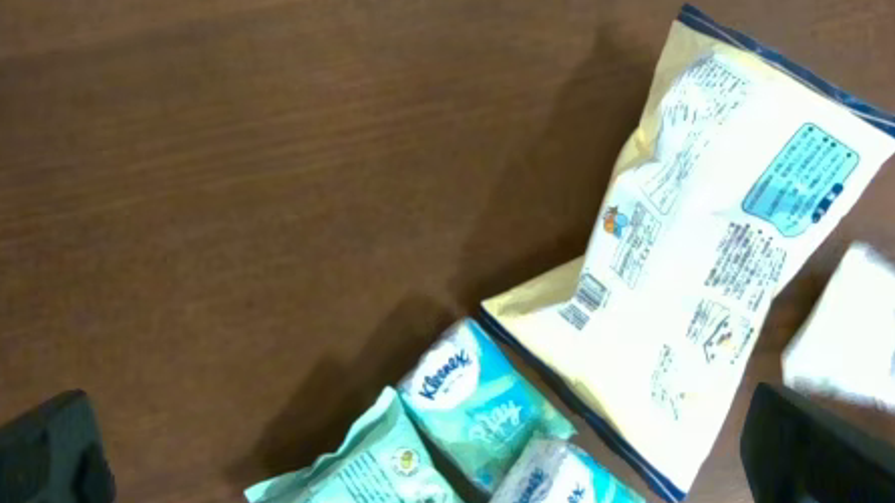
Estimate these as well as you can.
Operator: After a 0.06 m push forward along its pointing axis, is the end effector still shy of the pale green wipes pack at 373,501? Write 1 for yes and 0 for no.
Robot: 1
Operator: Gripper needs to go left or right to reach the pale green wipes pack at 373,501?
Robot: I'd say left.
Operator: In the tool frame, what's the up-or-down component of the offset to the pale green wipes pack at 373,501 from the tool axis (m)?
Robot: Move 0.177 m down.
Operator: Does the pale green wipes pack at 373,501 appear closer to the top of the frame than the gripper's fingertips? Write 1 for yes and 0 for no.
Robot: 0.
